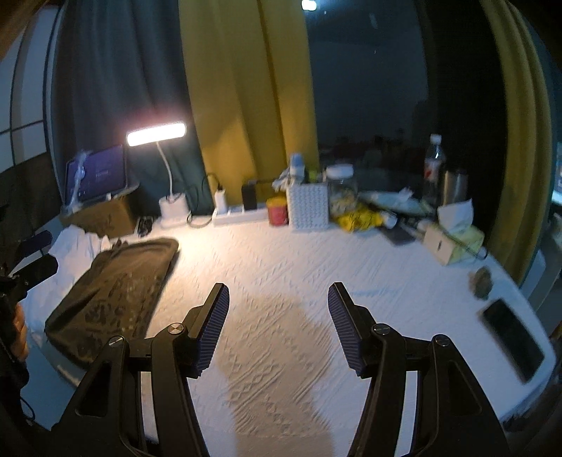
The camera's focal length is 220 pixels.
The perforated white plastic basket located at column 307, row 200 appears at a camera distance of 0.490 metres.
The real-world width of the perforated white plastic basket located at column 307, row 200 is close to 0.094 metres.
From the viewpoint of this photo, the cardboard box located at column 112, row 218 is 0.520 metres away.
